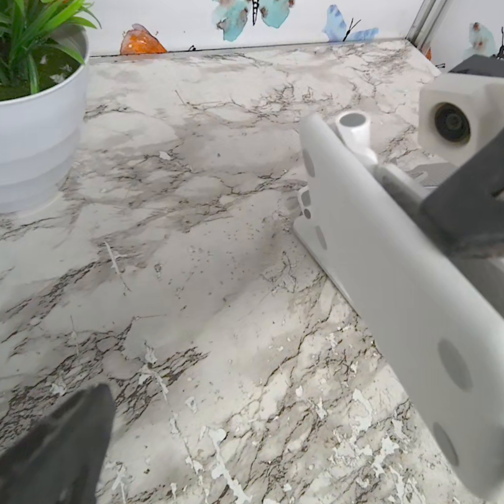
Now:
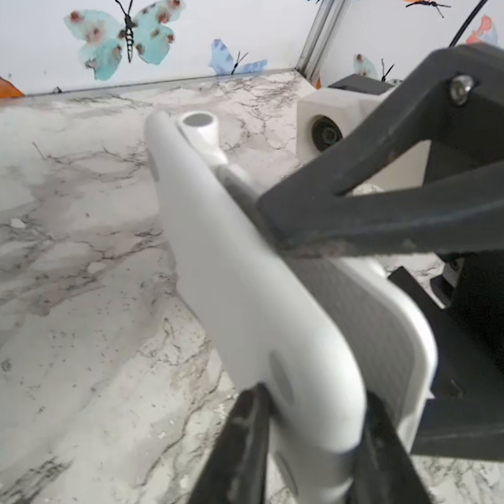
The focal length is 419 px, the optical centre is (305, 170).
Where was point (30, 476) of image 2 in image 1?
[176, 357]
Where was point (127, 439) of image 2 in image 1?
[252, 345]
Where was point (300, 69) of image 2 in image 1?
[411, 38]
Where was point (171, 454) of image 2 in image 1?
[288, 366]
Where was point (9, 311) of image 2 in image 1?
[159, 225]
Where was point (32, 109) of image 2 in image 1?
[174, 62]
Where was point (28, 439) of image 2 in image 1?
[175, 328]
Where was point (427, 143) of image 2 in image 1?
moved
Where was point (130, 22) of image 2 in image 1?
out of view
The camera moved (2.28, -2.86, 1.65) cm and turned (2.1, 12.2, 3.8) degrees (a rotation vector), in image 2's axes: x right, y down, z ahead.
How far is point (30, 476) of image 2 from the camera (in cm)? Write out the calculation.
Same point in image 1: (176, 357)
Lens distortion: small, but non-square pixels can throw off triangulation
Estimated depth: about 24.6 cm
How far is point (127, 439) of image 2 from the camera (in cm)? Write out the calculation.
Same point in image 1: (252, 345)
Lens distortion: small, but non-square pixels can throw off triangulation
Estimated depth: about 27.8 cm
